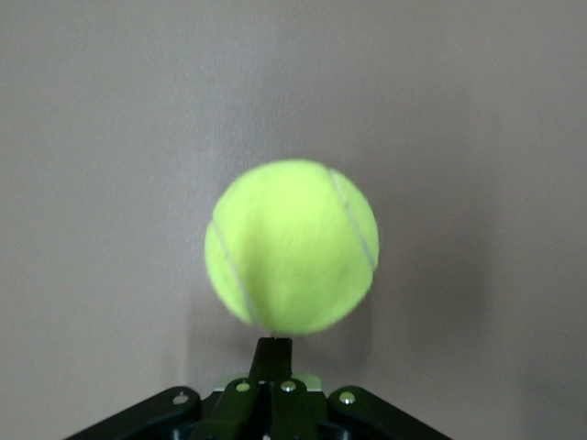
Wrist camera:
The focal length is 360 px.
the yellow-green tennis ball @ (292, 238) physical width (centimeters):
7
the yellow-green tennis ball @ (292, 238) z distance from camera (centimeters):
14
